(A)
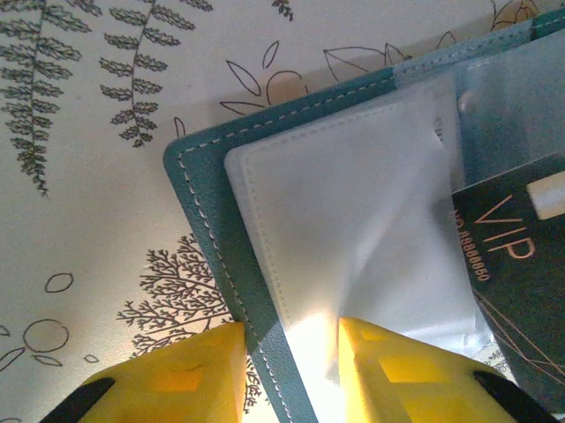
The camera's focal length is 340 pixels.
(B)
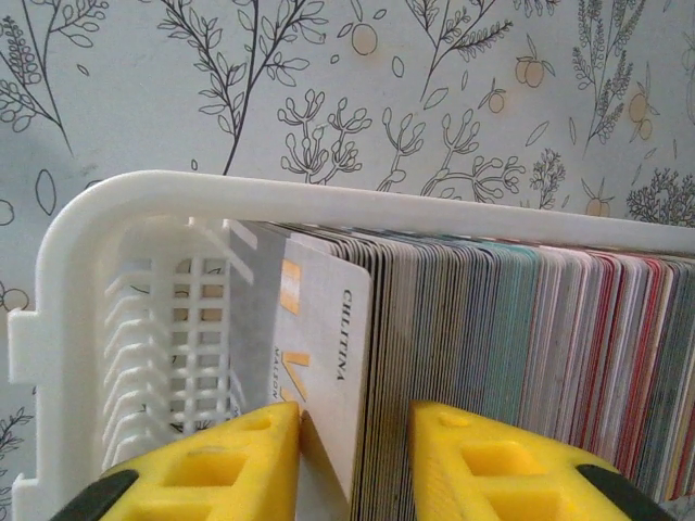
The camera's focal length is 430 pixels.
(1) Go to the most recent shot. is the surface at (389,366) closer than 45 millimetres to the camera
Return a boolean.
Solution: false
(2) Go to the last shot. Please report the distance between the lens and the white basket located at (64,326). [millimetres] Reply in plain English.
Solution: The white basket located at (64,326) sits about 79 millimetres away.
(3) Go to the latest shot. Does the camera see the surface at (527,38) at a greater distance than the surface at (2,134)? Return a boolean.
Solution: true
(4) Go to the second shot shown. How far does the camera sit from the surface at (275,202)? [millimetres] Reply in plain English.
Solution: Somewhere near 89 millimetres.
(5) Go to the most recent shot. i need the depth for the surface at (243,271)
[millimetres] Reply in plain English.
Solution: Maybe 115 millimetres.
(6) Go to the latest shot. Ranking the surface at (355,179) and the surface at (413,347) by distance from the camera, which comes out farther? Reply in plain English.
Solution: The surface at (355,179) is farther.
